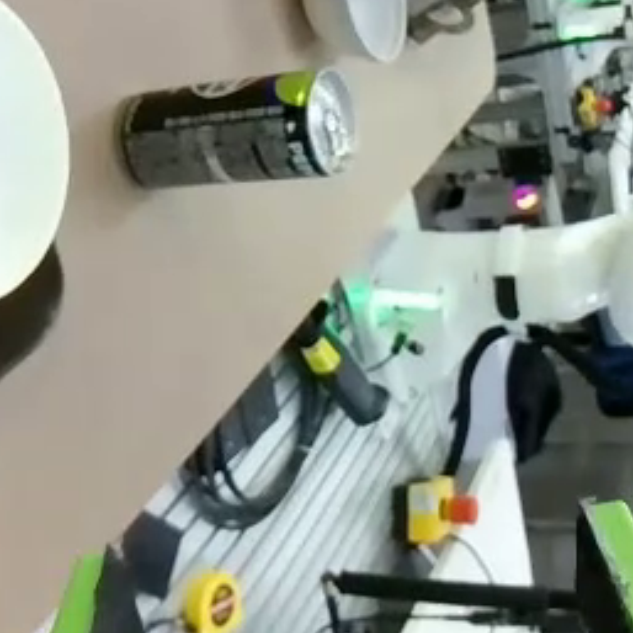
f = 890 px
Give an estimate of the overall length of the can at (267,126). 11.7 centimetres
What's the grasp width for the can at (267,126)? 4.7 centimetres
